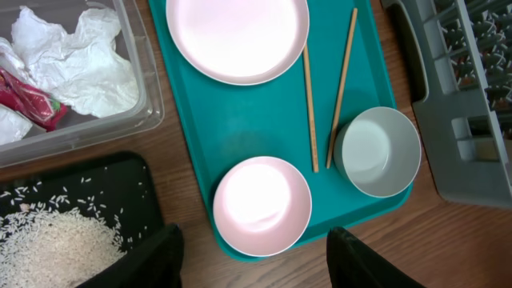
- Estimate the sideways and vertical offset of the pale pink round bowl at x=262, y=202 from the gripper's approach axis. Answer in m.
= right: 0.007, down: 0.154
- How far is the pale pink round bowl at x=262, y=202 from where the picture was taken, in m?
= 0.353
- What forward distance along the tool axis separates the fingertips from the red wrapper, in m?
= 0.193
